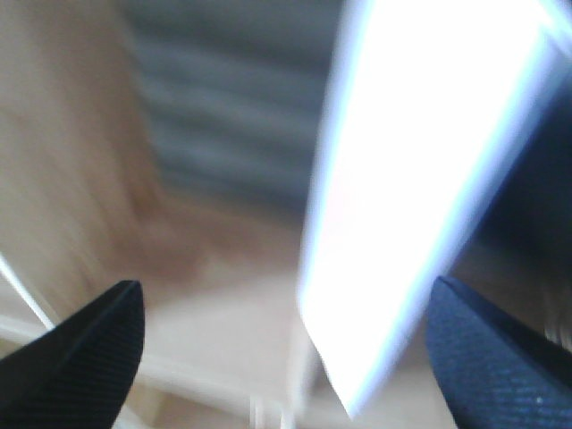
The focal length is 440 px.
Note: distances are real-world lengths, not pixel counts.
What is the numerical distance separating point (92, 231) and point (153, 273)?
114mm

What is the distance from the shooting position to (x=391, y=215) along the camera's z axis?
19.9cm

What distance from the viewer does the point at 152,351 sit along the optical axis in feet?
1.788

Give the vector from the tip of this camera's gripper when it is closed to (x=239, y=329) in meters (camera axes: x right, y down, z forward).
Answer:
(-0.059, 0.135, 0.444)

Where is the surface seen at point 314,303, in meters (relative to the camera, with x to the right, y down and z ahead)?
(0.020, 0.073, 0.312)

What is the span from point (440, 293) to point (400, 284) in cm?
9.2

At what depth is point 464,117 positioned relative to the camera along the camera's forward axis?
0.479 feet

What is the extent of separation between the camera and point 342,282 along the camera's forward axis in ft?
0.863

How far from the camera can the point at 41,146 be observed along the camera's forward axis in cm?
41.9

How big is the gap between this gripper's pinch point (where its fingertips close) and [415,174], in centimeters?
8.7

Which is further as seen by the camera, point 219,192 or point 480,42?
point 219,192

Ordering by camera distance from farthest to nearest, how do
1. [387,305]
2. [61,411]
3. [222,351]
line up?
[222,351], [387,305], [61,411]

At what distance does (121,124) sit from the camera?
554 millimetres

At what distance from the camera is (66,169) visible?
0.462m

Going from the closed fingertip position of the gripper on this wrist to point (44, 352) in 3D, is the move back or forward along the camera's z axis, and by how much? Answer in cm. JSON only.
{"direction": "back", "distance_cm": 4.0}

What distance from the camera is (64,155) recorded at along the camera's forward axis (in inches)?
17.89

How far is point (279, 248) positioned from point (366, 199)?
0.453m

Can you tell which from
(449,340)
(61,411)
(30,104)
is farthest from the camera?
(30,104)

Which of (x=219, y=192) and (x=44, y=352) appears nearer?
(x=44, y=352)

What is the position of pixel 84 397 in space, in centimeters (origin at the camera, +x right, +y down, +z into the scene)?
(-3.9, 3.9, 8.7)

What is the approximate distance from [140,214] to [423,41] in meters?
0.571

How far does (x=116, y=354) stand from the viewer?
0.333ft

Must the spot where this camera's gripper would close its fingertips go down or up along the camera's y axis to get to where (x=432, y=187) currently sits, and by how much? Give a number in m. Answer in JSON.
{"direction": "up", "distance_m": 0.035}

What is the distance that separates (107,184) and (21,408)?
0.515 m

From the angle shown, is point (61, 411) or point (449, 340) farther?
point (449, 340)

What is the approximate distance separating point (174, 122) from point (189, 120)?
2.2cm

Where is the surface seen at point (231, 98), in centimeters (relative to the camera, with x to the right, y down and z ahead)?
(-7.7, -14.7, 64.0)
